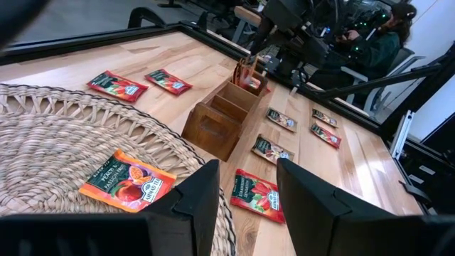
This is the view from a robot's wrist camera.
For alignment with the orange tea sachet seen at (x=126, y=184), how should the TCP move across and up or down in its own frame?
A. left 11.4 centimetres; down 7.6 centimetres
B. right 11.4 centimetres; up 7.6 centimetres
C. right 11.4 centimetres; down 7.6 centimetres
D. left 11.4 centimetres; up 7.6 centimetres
A
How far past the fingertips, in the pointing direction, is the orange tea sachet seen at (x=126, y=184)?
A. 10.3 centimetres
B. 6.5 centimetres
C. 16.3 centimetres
A
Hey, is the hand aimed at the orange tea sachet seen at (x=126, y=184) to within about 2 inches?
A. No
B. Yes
A
